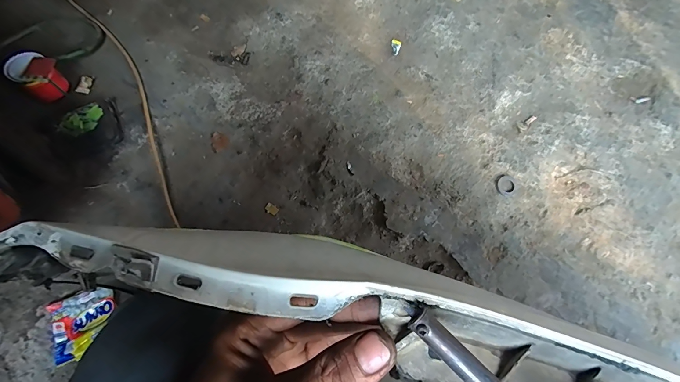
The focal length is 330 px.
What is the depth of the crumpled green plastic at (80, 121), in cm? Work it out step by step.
Endpoints: (57, 129), (103, 111)
Actual span ≈ 9.9 cm
Span in pixels = √((103 − 57)² + (129 − 111)²) = 49 px
Depth = focal length × actual span / span in pixels = 330 × 9.9 / 49 = 66.7 cm
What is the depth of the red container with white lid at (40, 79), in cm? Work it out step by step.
Endpoints: (10, 56), (67, 92)
Actual span ≈ 13.7 cm
Span in pixels = √((67 − 10)² + (92 − 56)²) = 67 px
Depth = focal length × actual span / span in pixels = 330 × 13.7 / 67 = 67.5 cm
